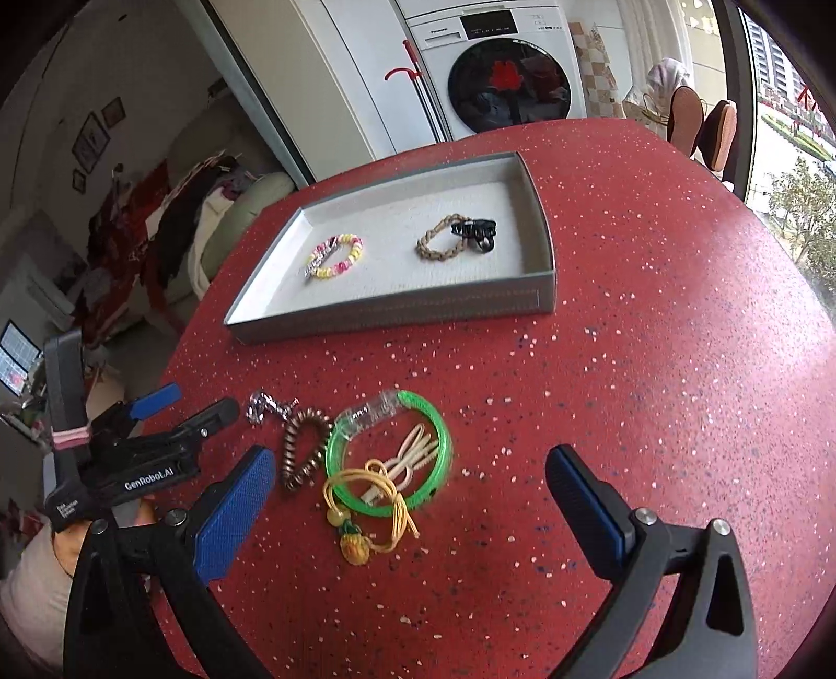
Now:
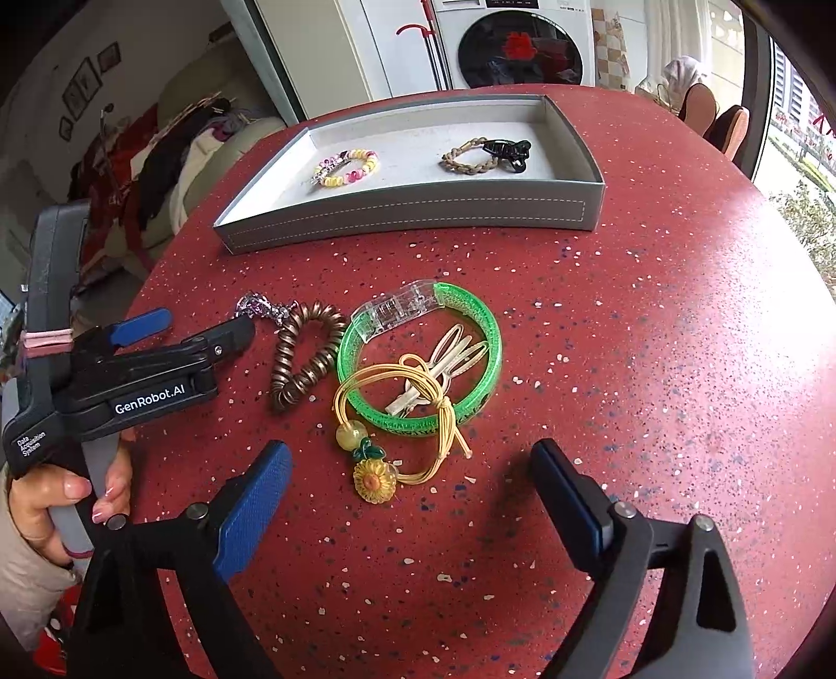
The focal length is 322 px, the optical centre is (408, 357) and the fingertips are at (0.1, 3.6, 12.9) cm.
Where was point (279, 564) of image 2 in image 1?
[291, 604]
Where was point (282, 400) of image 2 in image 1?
[289, 487]
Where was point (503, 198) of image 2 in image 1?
[461, 298]
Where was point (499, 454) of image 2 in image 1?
[447, 532]
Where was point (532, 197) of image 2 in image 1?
[488, 294]
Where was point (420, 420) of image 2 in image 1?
[384, 507]
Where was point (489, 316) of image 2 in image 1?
[440, 421]
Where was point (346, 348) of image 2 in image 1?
[332, 448]
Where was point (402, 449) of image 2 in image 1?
[375, 525]
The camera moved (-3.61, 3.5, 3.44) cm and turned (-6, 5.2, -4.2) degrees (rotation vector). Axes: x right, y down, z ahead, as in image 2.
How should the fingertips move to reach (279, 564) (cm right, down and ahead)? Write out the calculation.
Same point in image 1: (291, 604)
Lens distortion: too large to triangulate
Depth ≈ 11.4 cm
Right of the camera ≈ -5.8 cm
Down from the camera ≈ 9.3 cm
Offset = (right, down, depth) − fingertips = (-5.8, 9.3, 11.4) − (0.1, 3.6, 12.9) = (-5.9, 5.7, -1.5) cm
Is that point where the fingertips would close? no
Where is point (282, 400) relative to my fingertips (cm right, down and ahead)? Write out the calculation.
Same point in image 1: (289, 487)
Lens distortion: too large to triangulate
Depth ≈ 13.9 cm
Right of the camera ≈ -5.8 cm
Down from the camera ≈ 2.0 cm
Offset = (right, down, depth) − fingertips = (-5.8, 2.0, 13.9) − (0.1, 3.6, 12.9) = (-5.9, -1.6, 1.0) cm
Is that point where the fingertips would close? no
